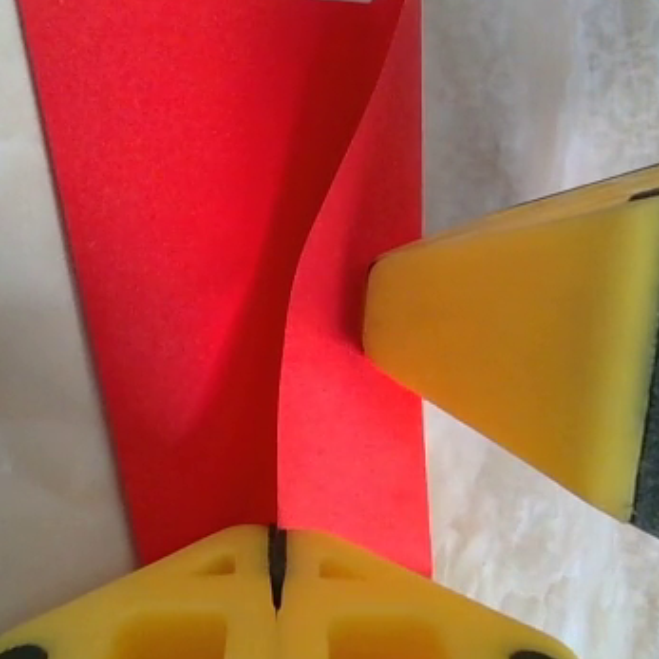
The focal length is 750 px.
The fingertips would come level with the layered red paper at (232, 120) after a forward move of 0.032 meters.
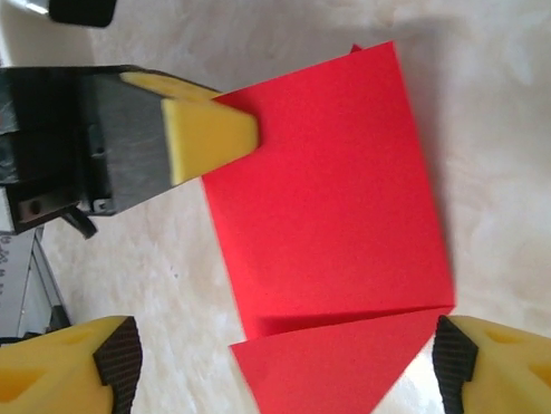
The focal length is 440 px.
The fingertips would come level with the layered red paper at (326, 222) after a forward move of 0.085 meters.
